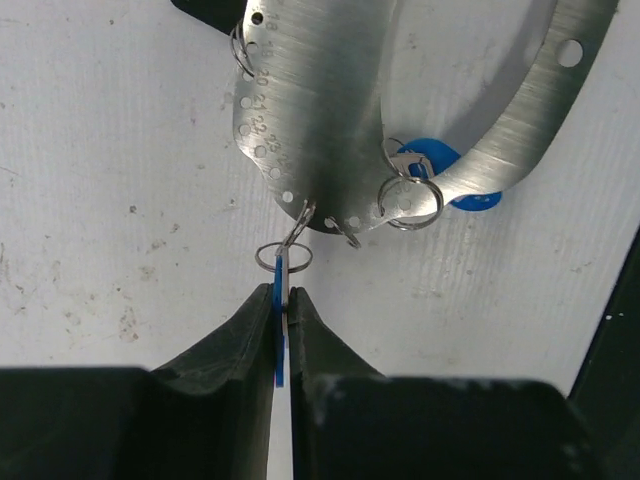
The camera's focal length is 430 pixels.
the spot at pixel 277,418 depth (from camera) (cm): 24
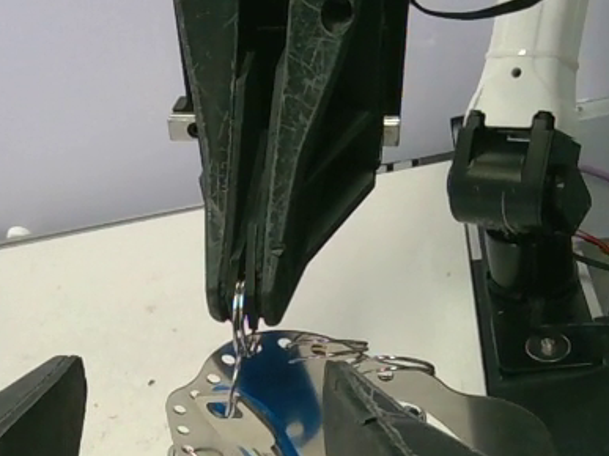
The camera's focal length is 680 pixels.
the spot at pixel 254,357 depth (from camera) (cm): 18
